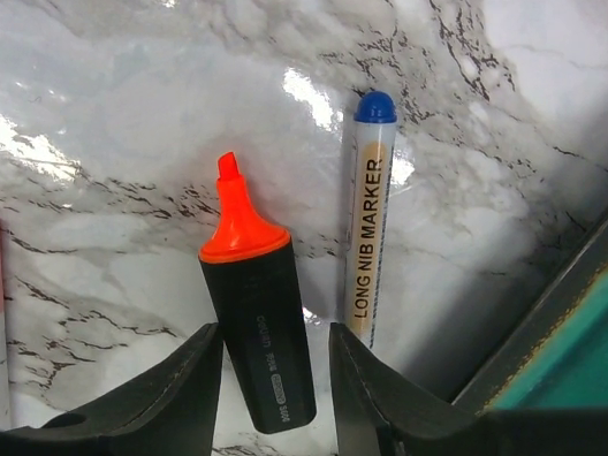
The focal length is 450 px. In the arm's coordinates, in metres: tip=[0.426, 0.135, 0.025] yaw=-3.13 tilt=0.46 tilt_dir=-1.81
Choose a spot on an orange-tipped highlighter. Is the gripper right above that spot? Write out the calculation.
Orange-tipped highlighter: pixel (257, 342)
Where the gripper would land: (274, 333)
Error right in the image ≈ -0.006 m
Error up in the image ≈ 0.002 m
Image right, in the arm's axes = (cos(yaw), sin(yaw)) = (cos(-3.13), sin(-3.13)) = (-1.000, -0.012)
Image up, in the arm's axes = (-sin(yaw), cos(yaw)) = (0.012, -1.000)
Move = error right · image right + error up · image up = -0.006 · (-1.000, -0.012) + 0.002 · (0.012, -1.000) = (0.006, -0.002) m
Target = tip + move = (0.426, 0.135) + (0.006, -0.002) = (0.432, 0.133) m
Distance to move = √(0.006² + (-0.002)²) = 0.006 m
Lined up (within 0.02 m)? 0.006 < 0.02, so yes
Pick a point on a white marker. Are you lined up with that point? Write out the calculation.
White marker: pixel (365, 260)
Where the gripper would land: (274, 333)
Error right in the image ≈ 0.029 m
Error up in the image ≈ 0.025 m
Image right, in the arm's axes = (cos(yaw), sin(yaw)) = (cos(-3.13), sin(-3.13)) = (-1.000, -0.012)
Image up, in the arm's axes = (-sin(yaw), cos(yaw)) = (0.012, -1.000)
Move = error right · image right + error up · image up = 0.029 · (-1.000, -0.012) + 0.025 · (0.012, -1.000) = (-0.029, -0.025) m
Target = tip + move = (0.426, 0.135) + (-0.029, -0.025) = (0.397, 0.110) m
Distance to move = √((-0.029)² + (-0.025)²) = 0.038 m
Lined up (within 0.02 m)? 0.038 ≥ 0.02, so no
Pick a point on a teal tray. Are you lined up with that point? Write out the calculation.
Teal tray: pixel (601, 329)
Where the gripper would land: (274, 333)
Error right in the image ≈ 0.117 m
Error up in the image ≈ -0.006 m
Image right, in the arm's axes = (cos(yaw), sin(yaw)) = (cos(-3.13), sin(-3.13)) = (-1.000, -0.012)
Image up, in the arm's axes = (-sin(yaw), cos(yaw)) = (0.012, -1.000)
Move = error right · image right + error up · image up = 0.117 · (-1.000, -0.012) + (-0.006) · (0.012, -1.000) = (-0.117, 0.005) m
Target = tip + move = (0.426, 0.135) + (-0.117, 0.005) = (0.309, 0.140) m
Distance to move = √((-0.117)² + 0.005²) = 0.117 m
Lined up (within 0.02 m)? 0.117 ≥ 0.02, so no
